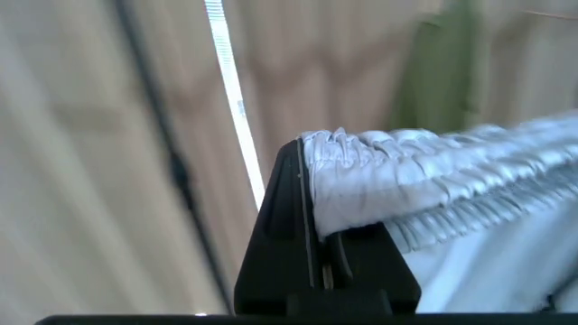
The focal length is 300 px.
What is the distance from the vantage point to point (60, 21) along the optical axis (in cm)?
43.3

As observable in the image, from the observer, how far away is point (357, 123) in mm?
728

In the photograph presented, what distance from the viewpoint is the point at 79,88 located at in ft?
1.562

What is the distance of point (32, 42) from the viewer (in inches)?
17.14

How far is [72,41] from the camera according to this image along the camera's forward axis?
1.468 ft

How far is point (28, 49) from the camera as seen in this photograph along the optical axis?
0.438 m
